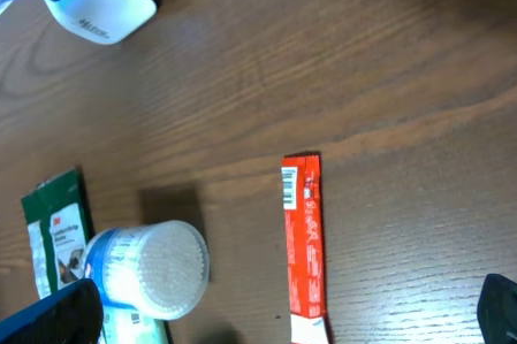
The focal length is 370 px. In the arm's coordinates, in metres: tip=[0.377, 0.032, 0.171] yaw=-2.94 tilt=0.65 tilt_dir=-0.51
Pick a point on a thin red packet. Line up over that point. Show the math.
Thin red packet: pixel (301, 168)
Going straight down, the gripper lands at: (417, 221)
Error right in the image ~ -0.085 m
Error up in the image ~ 0.036 m
Image right, in the arm's axes = (cos(yaw), sin(yaw)) = (cos(-2.94), sin(-2.94)) = (-0.980, -0.200)
Image up, in the arm's axes = (-sin(yaw), cos(yaw)) = (0.200, -0.980)
Move = error right * image right + error up * image up = -0.085 * (-0.980, -0.200) + 0.036 * (0.200, -0.980) = (0.090, -0.018) m
New position = tip + move = (0.377, 0.032) + (0.090, -0.018) = (0.467, 0.014) m
Distance to move = sqrt(0.090**2 + (-0.018)**2) = 0.092 m
Already lined up (within 0.02 m)? 0.092 >= 0.02, so no
